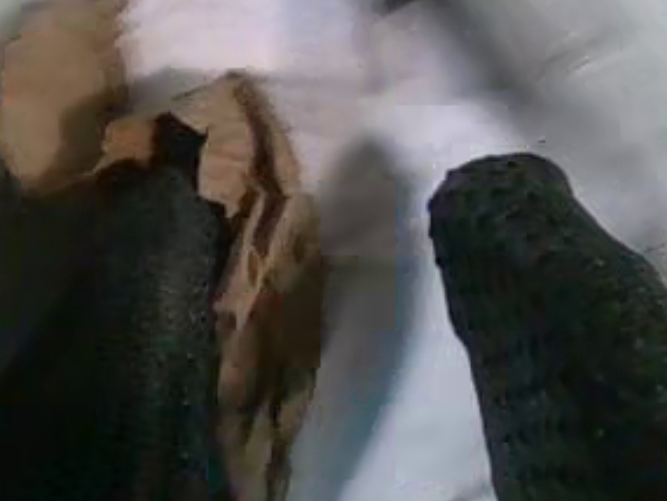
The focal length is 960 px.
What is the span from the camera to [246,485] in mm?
102

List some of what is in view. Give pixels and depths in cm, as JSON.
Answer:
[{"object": "crumpled brown paper scrap", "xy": [251, 263], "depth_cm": 9.7}]

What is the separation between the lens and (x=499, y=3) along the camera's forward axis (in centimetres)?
15.0

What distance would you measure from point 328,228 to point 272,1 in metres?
0.044

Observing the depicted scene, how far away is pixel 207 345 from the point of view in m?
0.080

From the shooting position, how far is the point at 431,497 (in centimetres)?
11.8

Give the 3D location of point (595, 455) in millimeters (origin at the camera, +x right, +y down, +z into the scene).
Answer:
(18, 14, 69)

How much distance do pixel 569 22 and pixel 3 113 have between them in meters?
0.093

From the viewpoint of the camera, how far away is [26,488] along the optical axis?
2.44 inches

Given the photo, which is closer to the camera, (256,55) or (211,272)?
(211,272)

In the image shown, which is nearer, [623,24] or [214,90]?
[214,90]

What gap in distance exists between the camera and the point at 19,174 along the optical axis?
0.325 feet

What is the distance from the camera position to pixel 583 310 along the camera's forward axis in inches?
2.92

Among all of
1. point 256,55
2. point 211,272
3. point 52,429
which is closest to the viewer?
point 52,429

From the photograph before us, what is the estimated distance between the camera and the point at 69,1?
11.2cm

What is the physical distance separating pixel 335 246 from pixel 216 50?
0.033 m

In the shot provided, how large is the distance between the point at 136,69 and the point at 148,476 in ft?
0.203

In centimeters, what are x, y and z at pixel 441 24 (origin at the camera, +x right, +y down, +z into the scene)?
(1.7, -3.6, 15.2)
